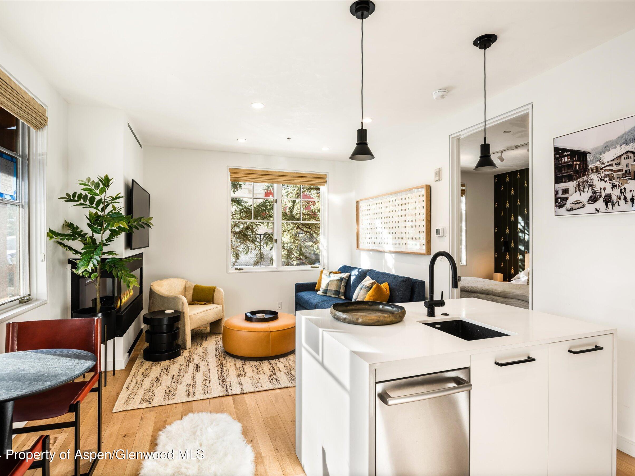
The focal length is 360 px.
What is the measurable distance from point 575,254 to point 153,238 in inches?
181

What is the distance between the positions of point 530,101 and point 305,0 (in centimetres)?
194

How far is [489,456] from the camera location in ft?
4.61

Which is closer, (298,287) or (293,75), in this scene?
(293,75)

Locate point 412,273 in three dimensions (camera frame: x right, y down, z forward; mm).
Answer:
(1120, 417, 4232)

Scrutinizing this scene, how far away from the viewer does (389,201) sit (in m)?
4.64

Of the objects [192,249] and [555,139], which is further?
[192,249]

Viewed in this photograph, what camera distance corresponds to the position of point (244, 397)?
9.42 feet

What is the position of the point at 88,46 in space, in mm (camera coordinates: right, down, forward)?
(-1464, -1229, 2301)

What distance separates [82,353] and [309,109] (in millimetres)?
2676

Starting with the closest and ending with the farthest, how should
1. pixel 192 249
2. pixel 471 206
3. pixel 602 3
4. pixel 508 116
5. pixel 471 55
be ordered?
pixel 602 3 → pixel 471 55 → pixel 508 116 → pixel 192 249 → pixel 471 206

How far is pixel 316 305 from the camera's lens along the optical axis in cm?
437

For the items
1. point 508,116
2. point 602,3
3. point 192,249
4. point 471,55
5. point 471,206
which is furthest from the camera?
point 471,206

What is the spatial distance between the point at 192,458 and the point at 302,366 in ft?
2.77

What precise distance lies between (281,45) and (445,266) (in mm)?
2563

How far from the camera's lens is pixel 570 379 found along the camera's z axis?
61.3 inches

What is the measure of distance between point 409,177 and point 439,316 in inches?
105

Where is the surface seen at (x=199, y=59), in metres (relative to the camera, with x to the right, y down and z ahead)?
(-0.81, -1.22, 2.46)

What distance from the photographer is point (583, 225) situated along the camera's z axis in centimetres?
238

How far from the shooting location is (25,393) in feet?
3.94

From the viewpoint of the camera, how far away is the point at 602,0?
6.07ft

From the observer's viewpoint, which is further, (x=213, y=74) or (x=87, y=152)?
(x=87, y=152)

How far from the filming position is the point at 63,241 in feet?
10.1
